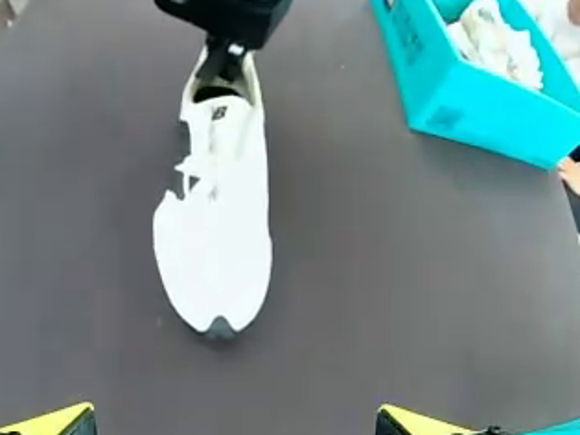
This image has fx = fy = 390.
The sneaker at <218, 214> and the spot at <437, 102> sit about 33.0 cm from each other.
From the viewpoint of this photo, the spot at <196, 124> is 34.7 cm away.
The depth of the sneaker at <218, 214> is 32.7 cm.
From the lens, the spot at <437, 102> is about 47.0 cm away.
